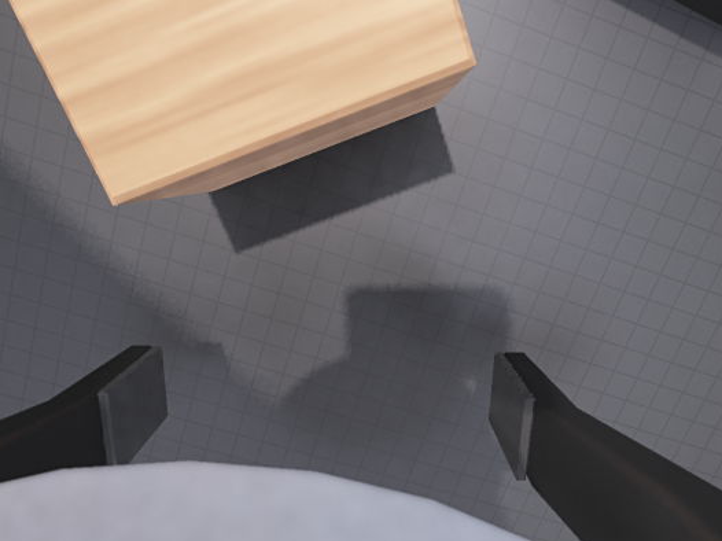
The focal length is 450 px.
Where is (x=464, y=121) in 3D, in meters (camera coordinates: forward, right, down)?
(0.139, 0.032, -0.047)

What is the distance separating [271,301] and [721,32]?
164 mm

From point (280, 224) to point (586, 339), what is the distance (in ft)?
0.371

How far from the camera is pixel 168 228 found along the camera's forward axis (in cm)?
14.9

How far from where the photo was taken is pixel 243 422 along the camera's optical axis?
0.164 metres

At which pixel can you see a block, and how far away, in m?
(232,51), 0.082 m

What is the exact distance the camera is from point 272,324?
15.6 centimetres

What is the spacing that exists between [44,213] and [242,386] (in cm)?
8.5

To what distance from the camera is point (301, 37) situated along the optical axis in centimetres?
8.1

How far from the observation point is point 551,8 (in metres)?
0.132

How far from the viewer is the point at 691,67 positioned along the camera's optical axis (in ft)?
0.440

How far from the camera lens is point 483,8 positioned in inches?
5.20

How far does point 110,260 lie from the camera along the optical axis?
0.499 ft

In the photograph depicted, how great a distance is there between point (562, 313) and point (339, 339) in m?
0.078

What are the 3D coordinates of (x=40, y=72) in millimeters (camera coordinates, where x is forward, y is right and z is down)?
(140, -96, -59)
